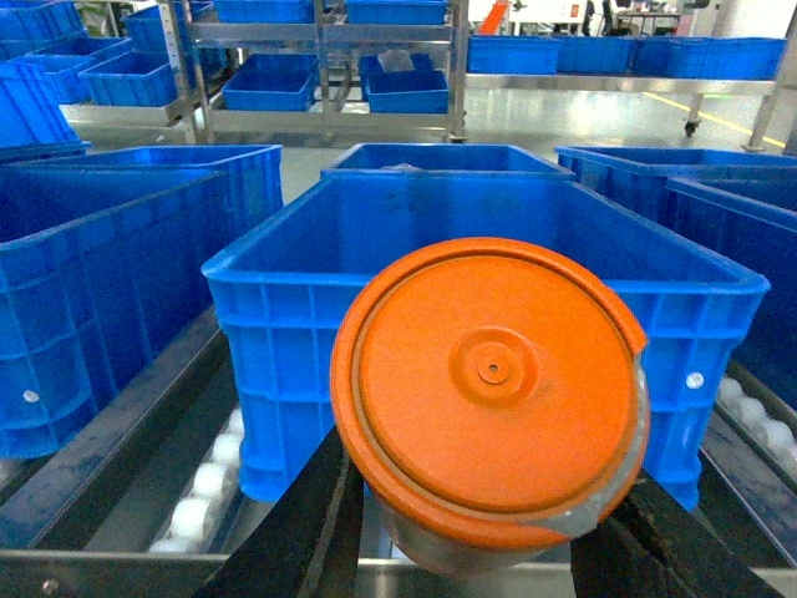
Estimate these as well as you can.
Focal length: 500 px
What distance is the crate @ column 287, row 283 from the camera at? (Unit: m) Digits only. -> 0.267
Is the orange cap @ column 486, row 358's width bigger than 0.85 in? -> Yes
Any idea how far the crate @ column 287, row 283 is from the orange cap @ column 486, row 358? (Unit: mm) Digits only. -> 216
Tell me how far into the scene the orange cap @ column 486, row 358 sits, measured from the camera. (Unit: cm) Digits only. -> 6.5
